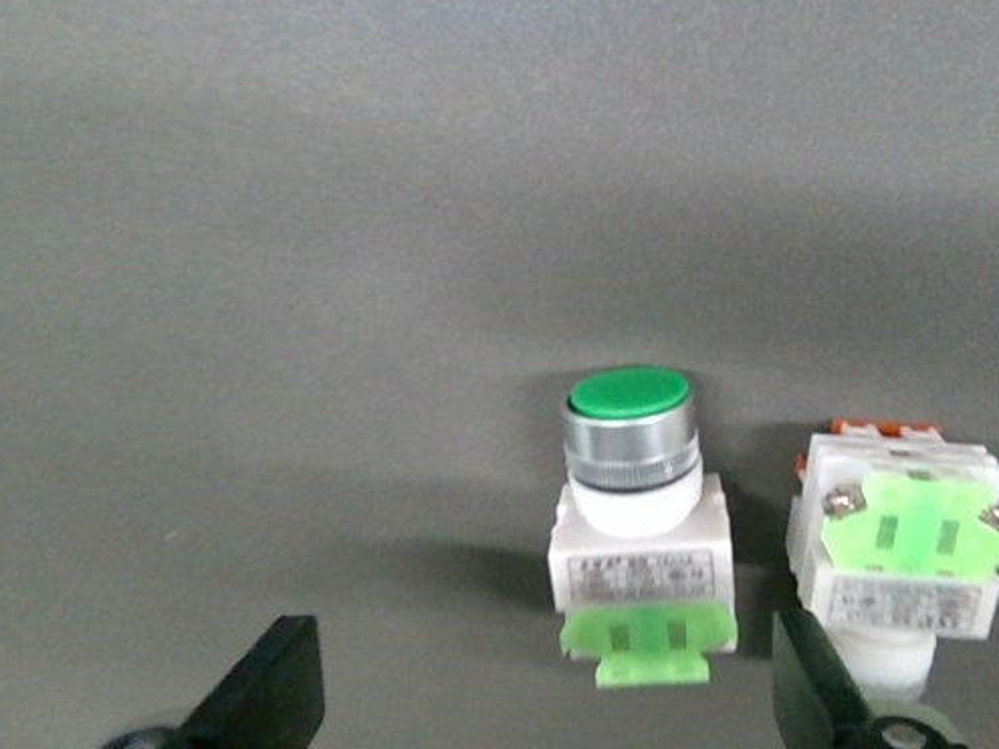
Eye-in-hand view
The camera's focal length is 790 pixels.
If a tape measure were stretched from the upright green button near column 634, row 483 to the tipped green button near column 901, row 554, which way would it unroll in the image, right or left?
right
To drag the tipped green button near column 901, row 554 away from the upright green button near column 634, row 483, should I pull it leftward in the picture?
no
